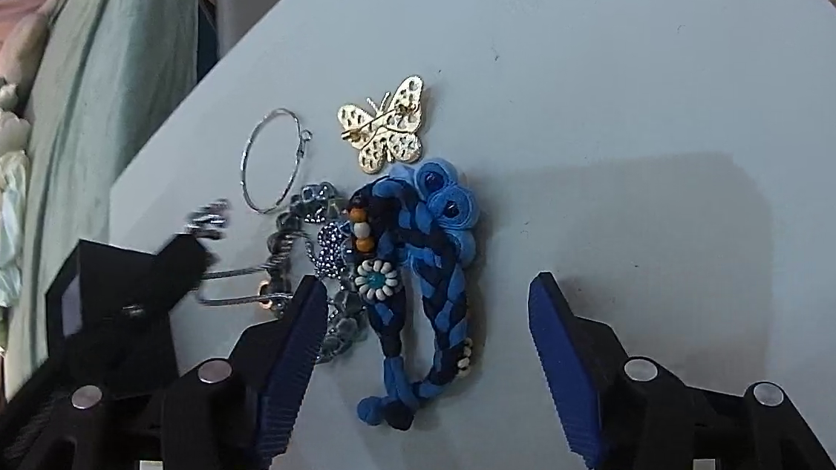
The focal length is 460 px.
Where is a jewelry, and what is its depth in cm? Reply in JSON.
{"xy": [302, 133], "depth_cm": 20.1}
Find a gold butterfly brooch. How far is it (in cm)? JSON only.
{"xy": [380, 136], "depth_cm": 17.0}
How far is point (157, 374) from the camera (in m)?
0.20
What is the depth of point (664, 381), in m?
0.07
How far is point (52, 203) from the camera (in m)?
0.49
